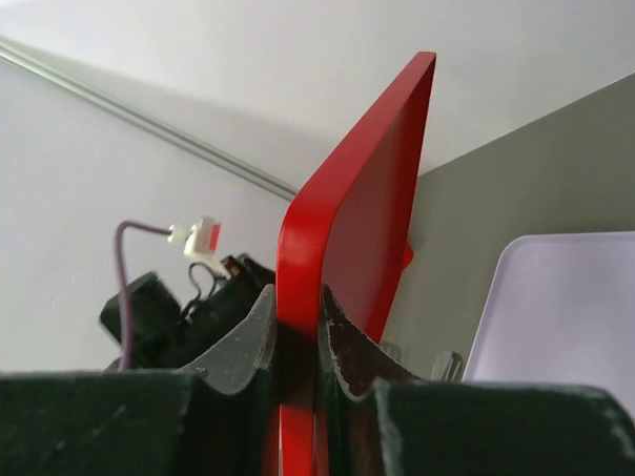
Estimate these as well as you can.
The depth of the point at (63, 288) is 79.7 cm.
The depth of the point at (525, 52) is 51.2 cm.
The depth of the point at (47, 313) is 77.8 cm.
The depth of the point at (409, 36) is 53.7 cm.
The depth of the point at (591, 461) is 3.0 cm.
